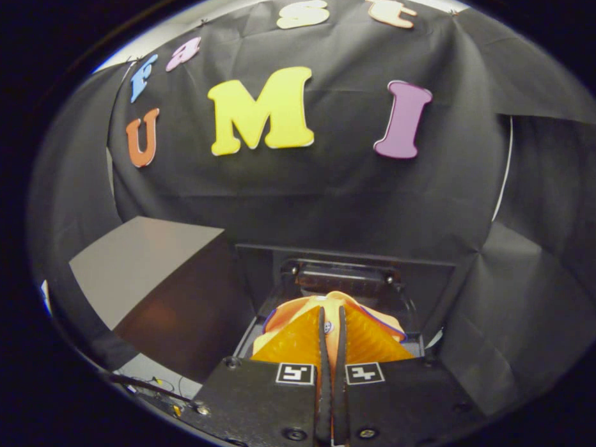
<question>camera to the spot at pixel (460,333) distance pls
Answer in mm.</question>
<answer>about 456 mm</answer>
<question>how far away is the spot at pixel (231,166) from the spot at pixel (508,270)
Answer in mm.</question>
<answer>about 941 mm</answer>
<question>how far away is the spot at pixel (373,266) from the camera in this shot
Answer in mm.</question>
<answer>about 275 mm</answer>
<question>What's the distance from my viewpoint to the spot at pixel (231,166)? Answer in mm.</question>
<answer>about 655 mm</answer>
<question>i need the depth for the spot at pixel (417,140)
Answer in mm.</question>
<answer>about 502 mm</answer>
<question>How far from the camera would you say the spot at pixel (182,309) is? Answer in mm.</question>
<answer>about 268 mm</answer>
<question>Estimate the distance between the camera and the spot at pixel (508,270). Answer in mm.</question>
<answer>about 323 mm</answer>
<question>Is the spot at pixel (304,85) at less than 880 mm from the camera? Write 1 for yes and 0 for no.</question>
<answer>1</answer>
